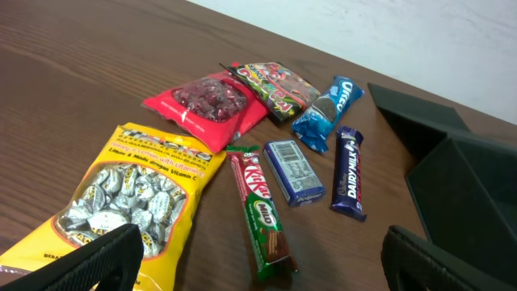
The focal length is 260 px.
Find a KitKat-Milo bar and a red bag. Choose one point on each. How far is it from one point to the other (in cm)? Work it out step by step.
KitKat-Milo bar: pixel (273, 257), depth: about 21.4 cm
Red bag: pixel (212, 105), depth: about 30.6 cm
Gap in the image plane: about 15.3 cm
Depth gap = 30.6 - 21.4 = 9.2 cm
Total distance = sqrt(gap in the image plane^2 + depth gap^2) = sqrt(15.3^2 + 9.2^2) = 17.9 cm
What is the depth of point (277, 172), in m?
0.283
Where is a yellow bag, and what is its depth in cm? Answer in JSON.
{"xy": [153, 156], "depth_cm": 24.2}
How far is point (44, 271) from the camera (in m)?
0.061
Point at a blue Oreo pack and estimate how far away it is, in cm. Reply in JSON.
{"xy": [317, 122], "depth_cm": 31.9}
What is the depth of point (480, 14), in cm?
49.6
